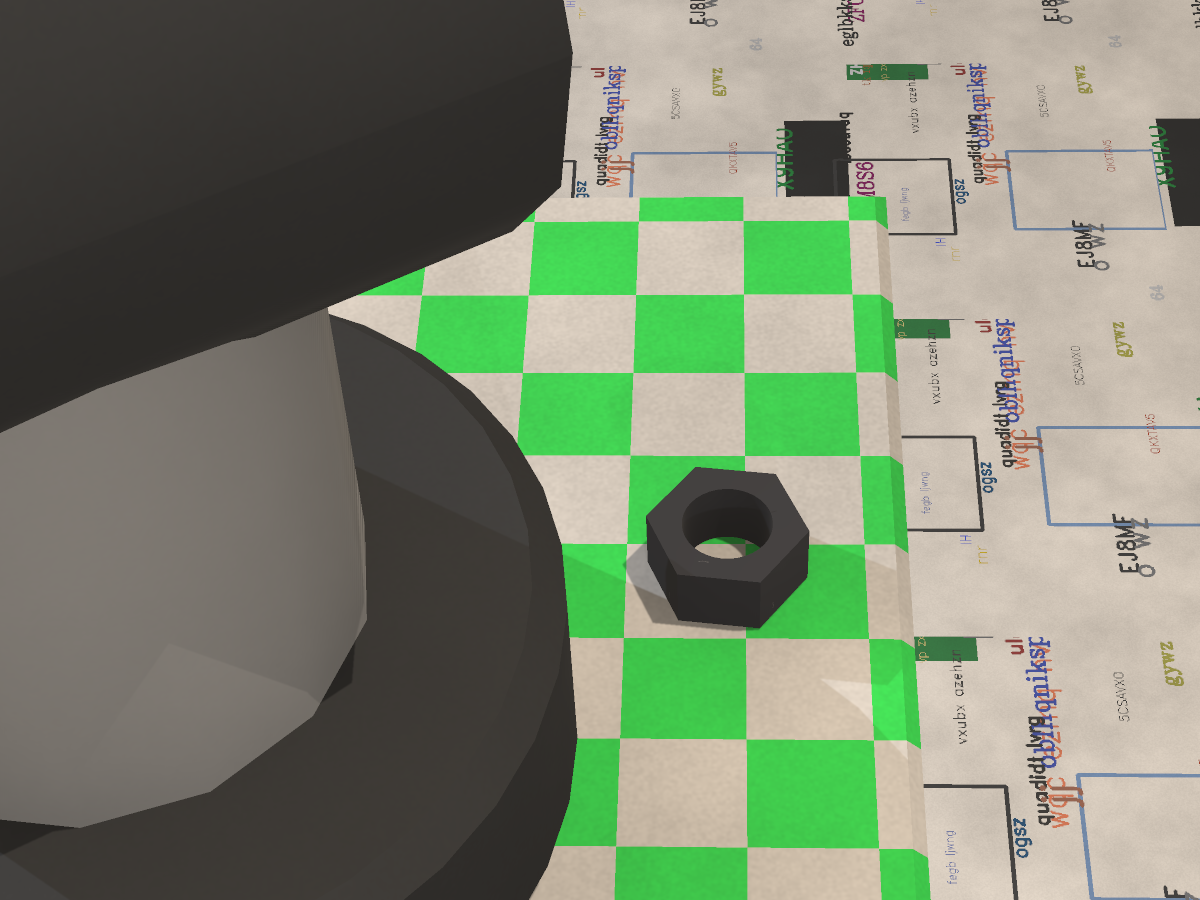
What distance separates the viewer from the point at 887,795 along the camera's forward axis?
1.019 ft

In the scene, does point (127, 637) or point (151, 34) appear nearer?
point (151, 34)

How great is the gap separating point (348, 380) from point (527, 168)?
96mm

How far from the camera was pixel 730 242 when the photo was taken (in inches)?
14.97

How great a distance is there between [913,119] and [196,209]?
119.6 centimetres

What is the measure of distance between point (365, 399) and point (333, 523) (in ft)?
0.146

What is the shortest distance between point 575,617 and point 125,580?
0.099 meters

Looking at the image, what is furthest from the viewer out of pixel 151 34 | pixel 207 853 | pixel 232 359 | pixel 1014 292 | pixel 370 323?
pixel 1014 292

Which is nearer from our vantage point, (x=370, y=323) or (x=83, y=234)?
(x=83, y=234)

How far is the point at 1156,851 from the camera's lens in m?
1.044

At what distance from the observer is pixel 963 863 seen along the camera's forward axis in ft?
3.424

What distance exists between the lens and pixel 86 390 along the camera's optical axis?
0.222 meters

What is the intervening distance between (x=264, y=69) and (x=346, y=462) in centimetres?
8.6

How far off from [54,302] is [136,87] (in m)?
0.021

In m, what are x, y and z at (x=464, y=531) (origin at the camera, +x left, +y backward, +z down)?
(0.017, -0.297, 0.010)

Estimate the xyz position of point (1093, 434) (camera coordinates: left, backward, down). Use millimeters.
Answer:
(-244, -1205, -8)

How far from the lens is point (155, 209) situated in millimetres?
200

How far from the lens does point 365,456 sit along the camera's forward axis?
0.306m

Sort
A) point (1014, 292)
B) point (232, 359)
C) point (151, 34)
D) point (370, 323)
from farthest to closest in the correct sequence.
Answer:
point (1014, 292) > point (370, 323) > point (232, 359) > point (151, 34)

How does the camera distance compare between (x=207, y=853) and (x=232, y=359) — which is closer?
(x=232, y=359)

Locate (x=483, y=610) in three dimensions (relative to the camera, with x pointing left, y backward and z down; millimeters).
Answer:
(14, -289, 19)

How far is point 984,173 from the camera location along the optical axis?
4.384ft

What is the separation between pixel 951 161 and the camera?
1.344 meters
